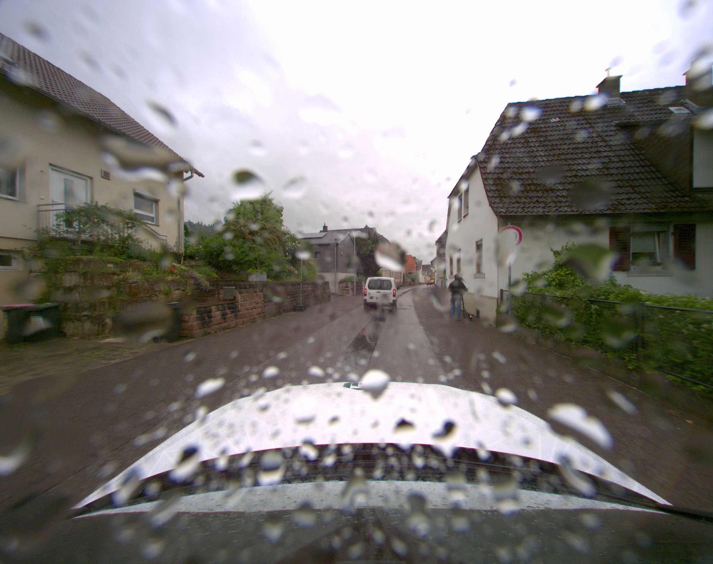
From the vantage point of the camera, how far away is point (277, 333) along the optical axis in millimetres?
7698

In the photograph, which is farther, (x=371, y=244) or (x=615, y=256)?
(x=371, y=244)

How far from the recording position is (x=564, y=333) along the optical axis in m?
5.12

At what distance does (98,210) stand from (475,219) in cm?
1269

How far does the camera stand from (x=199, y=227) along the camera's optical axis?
1294 centimetres

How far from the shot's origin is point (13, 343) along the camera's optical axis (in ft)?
21.6

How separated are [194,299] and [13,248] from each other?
4352 mm

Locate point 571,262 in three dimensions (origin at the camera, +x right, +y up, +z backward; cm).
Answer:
(561, 48, -713)

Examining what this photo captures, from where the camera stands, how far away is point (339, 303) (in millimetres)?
17419

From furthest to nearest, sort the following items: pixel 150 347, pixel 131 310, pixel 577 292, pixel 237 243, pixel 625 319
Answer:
pixel 237 243
pixel 131 310
pixel 150 347
pixel 577 292
pixel 625 319

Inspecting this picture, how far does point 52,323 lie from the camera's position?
21.6 feet

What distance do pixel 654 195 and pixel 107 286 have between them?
15.9 meters

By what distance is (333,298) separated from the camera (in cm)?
2187

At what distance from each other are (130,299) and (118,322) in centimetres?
74

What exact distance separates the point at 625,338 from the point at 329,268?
2419 centimetres

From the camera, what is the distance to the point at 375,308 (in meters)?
15.3

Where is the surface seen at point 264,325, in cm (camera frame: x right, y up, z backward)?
(-332, -152, -915)

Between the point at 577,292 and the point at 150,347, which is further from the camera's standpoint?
the point at 150,347

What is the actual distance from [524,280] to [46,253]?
44.8 feet

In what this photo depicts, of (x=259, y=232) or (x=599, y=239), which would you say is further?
(x=259, y=232)

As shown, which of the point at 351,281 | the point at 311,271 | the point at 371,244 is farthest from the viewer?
the point at 371,244

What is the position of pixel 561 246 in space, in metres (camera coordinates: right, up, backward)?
(5.93, 0.98, -7.92)

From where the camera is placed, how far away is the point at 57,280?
282 inches
